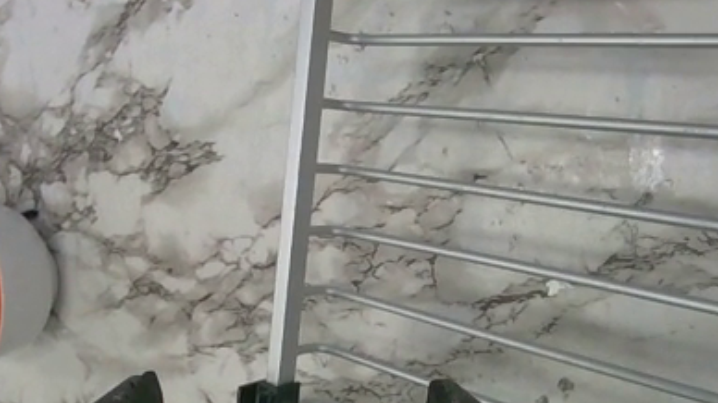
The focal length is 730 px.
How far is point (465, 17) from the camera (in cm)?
27.9
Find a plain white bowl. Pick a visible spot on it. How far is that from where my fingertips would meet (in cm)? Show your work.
Where the fingertips would meet: pixel (289, 394), depth ~ 14.9 cm
Plain white bowl: pixel (26, 267), depth ~ 45.9 cm
Forward = object depth - fingertip depth = 45.9 - 14.9 = 31.0 cm
Right of the fingertips ~ -17.9 cm
Down from the fingertips ~ -4.0 cm
Distance = sqrt(forward**2 + right**2 + down**2) = sqrt(31.0**2 + (-17.9)**2 + (-4.0)**2) = 36.0 cm
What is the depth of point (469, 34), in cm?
27.9
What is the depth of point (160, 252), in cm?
42.2
